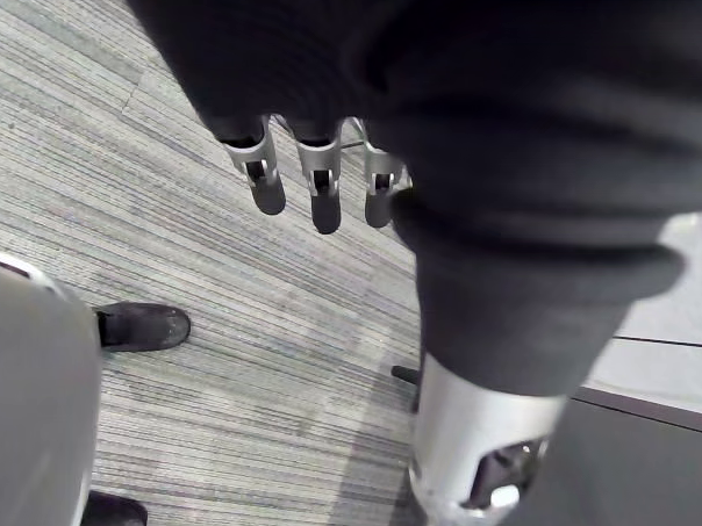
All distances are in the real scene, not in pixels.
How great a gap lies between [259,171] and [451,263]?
114 millimetres

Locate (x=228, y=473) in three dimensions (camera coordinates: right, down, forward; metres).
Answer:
(-0.182, 0.312, 0.521)

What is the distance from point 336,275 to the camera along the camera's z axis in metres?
0.618

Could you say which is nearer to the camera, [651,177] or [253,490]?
[651,177]

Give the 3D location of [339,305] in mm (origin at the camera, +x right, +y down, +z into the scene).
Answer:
(-20, 76, 616)

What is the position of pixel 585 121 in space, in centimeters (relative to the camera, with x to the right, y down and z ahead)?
(3.1, -1.9, 4.7)

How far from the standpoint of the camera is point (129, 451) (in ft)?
1.551

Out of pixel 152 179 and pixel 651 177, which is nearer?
pixel 651 177

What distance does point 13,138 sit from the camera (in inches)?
18.02

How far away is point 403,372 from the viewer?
0.655 m

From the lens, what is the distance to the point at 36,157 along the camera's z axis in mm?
468

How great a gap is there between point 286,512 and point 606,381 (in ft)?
2.291

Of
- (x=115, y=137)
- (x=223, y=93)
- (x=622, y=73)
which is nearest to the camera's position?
(x=622, y=73)

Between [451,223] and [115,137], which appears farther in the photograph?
[115,137]

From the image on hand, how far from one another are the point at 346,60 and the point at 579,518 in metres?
0.438

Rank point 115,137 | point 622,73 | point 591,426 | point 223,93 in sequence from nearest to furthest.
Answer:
1. point 622,73
2. point 223,93
3. point 591,426
4. point 115,137

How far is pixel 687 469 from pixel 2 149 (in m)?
0.793

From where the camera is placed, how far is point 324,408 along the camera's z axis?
0.589 metres

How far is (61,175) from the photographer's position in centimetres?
47.7

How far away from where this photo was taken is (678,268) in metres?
0.058

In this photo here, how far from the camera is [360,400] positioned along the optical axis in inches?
24.32

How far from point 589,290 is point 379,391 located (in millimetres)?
626

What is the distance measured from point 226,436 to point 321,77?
57.0cm
